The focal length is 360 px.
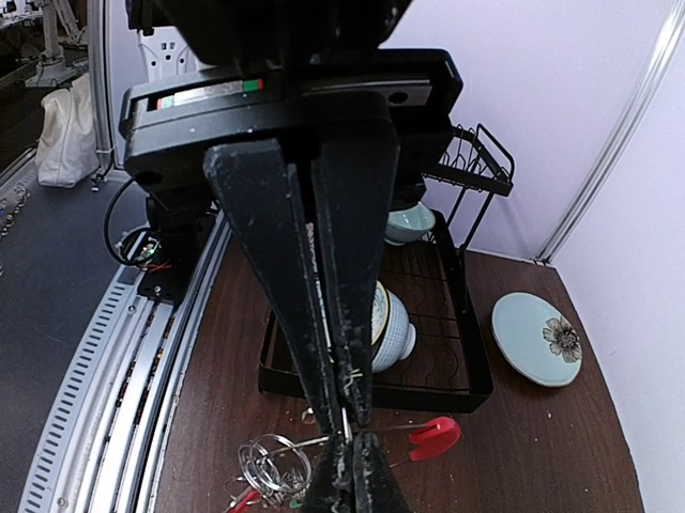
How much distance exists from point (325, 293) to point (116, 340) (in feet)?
1.45

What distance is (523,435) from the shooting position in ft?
1.42

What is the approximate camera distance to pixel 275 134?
0.08m

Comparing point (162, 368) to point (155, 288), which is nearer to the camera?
point (162, 368)

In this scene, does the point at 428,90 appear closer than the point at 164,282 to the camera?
Yes

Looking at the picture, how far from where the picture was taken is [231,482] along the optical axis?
0.32 meters

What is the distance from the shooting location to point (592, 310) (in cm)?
62.4

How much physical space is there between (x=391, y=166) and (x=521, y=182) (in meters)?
0.71

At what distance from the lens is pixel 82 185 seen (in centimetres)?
58.5

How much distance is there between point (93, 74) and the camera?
0.50 meters

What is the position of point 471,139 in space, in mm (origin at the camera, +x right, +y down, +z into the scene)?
(214, -196, 582)

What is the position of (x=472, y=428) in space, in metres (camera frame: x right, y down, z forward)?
(0.168, 0.235, 0.430)

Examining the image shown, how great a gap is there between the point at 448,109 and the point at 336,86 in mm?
38

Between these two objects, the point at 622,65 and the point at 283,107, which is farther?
the point at 622,65

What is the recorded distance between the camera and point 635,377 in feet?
1.55

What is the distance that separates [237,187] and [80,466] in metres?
0.41

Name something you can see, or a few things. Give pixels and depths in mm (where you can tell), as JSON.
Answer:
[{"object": "pale blue plate", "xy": [537, 338], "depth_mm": 568}, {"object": "rings", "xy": [273, 466]}]

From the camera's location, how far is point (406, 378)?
451 millimetres
